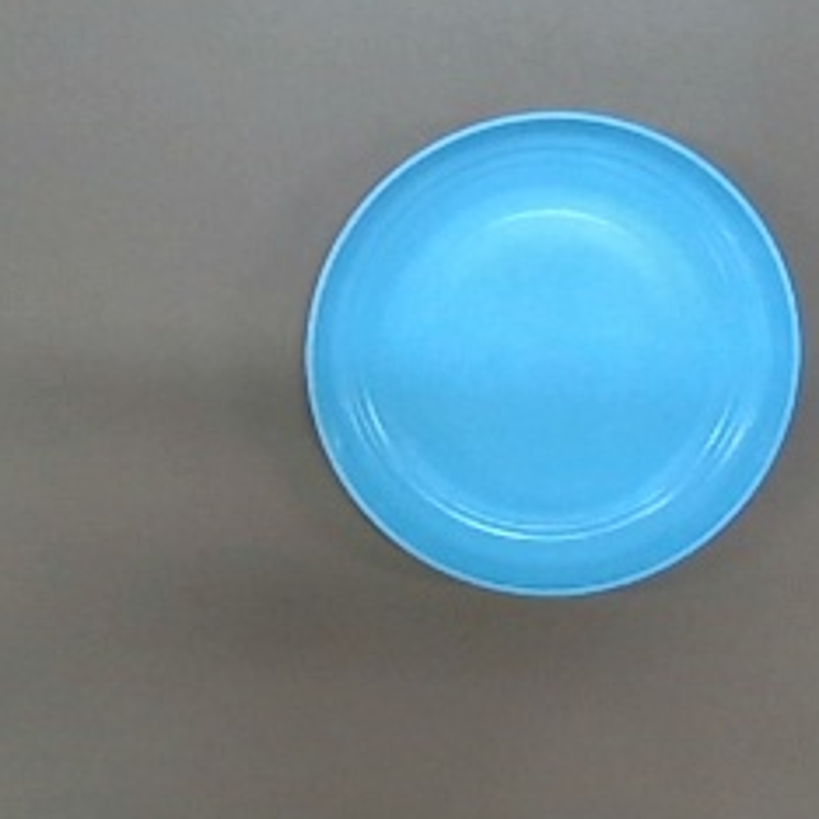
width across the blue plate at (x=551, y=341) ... 0.197m
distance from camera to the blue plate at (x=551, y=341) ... 0.560m
